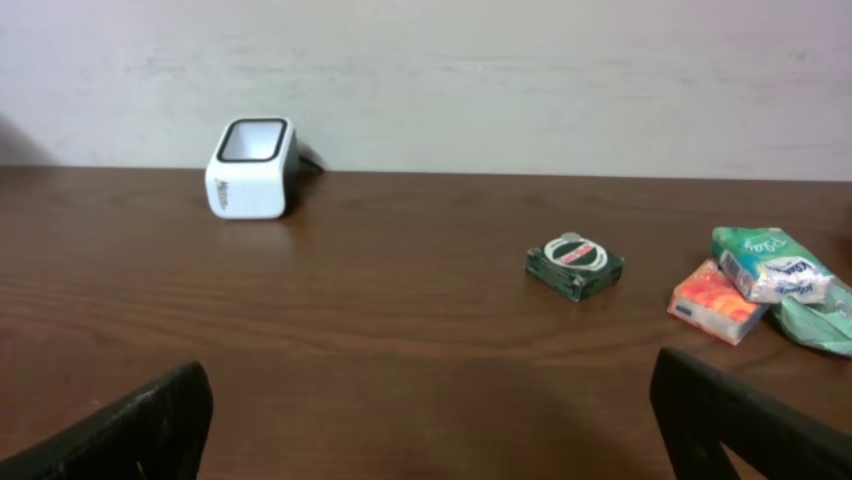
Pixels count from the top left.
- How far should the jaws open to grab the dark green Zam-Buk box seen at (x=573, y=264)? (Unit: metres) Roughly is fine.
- Something like 0.07 metres.
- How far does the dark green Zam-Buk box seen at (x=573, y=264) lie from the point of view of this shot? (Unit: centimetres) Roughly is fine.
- It's roughly 38 centimetres from the lens.
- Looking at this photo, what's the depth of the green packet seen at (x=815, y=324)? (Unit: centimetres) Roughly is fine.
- That's 32 centimetres.
